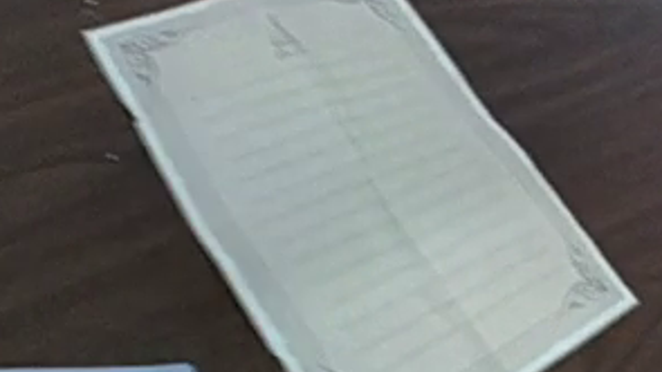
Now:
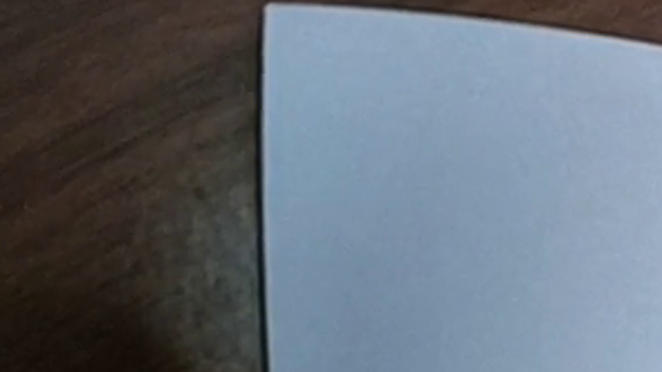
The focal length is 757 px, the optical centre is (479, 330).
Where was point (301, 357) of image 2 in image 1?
out of view
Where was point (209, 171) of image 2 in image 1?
out of view
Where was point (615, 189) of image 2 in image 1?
out of view
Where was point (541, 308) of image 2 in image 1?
out of view
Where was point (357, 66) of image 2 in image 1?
out of view
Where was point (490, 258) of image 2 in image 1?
out of view
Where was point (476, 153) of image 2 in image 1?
out of view
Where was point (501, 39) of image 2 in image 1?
out of view
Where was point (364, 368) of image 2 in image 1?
out of view
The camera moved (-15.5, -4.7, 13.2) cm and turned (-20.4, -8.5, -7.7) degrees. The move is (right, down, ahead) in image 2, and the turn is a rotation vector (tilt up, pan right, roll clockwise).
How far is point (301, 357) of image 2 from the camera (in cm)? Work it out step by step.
Match in image 1: out of view, so can't triangulate
Depth ≈ 10.1 cm
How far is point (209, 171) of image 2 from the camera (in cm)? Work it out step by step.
Match in image 1: out of view, so can't triangulate
Depth ≈ 9.8 cm
